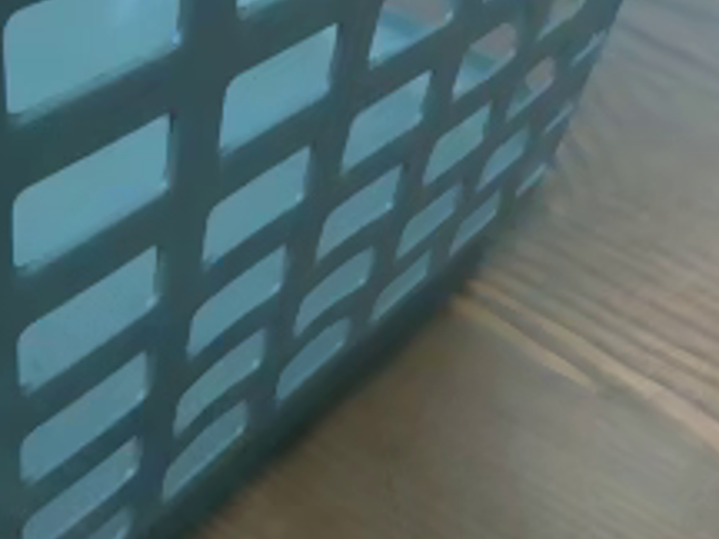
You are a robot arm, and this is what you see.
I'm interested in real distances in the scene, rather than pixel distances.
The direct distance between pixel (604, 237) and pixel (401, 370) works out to 106 mm.
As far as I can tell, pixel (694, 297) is 363 mm from the camera.
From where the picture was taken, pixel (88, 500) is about 196 mm away.
